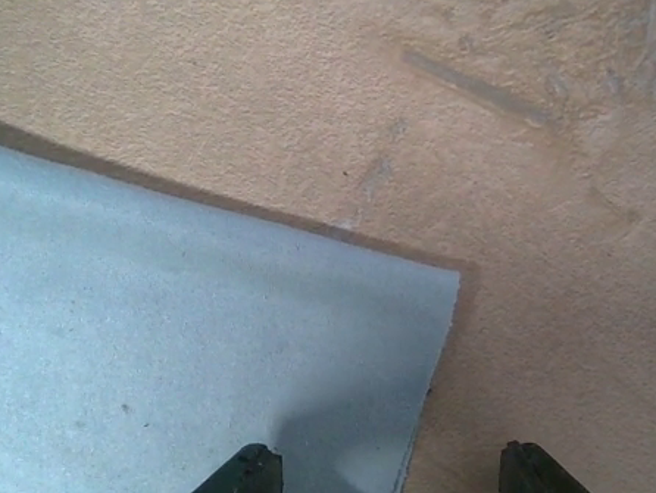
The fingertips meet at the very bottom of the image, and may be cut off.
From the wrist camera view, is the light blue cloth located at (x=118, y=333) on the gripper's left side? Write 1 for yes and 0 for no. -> 1
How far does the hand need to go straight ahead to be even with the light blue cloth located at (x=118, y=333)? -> 14mm
